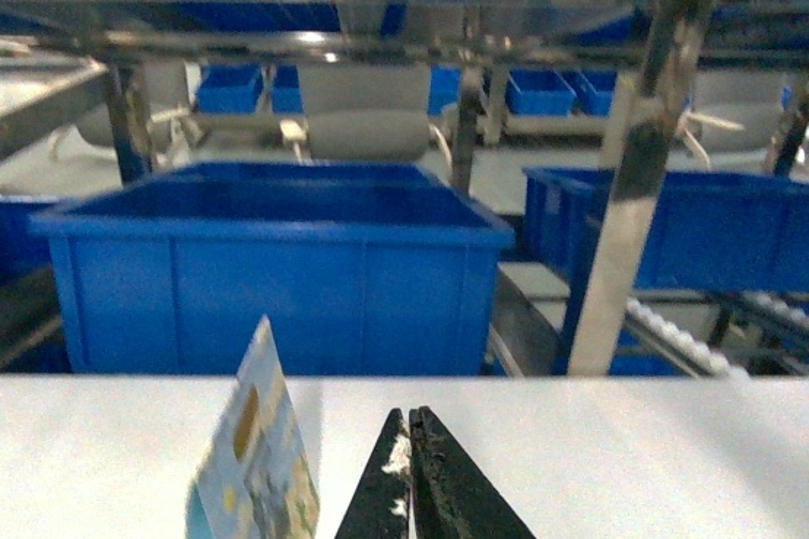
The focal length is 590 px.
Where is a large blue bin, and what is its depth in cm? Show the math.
Position in the image: (368, 276)
Edges: (57, 275), (493, 279)
Size in pixels = √((493 − 57)² + (279 − 275)²) = 436 px
True size ≈ 43.2 cm
Depth = focal length × true size / size in pixels = 590 × 43.2 / 436 = 58.5 cm
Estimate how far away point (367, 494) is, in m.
0.077
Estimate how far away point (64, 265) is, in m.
0.572
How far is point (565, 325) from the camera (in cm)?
55.5
